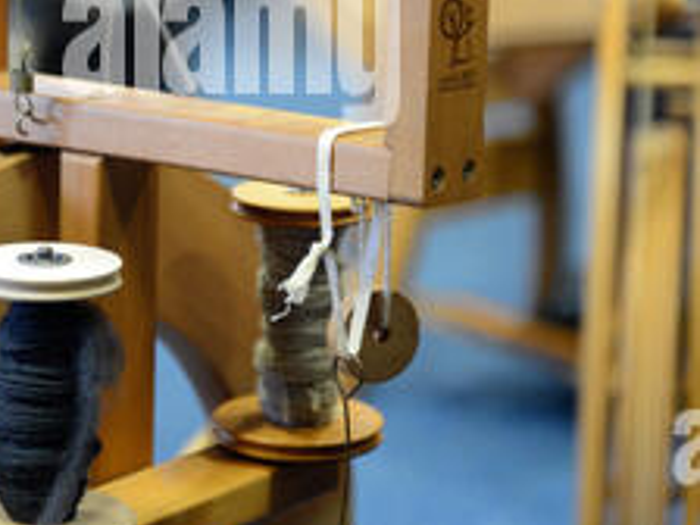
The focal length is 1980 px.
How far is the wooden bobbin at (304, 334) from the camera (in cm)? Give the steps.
Edge pixels: (311, 191), (290, 463)
True size ≈ 16.0 cm
Size in the image = √((311 - 290)² + (463 - 191)²) = 273 px
Distance = focal length × true size / size in the image = 1980 × 16.0 / 273 = 116.0 cm
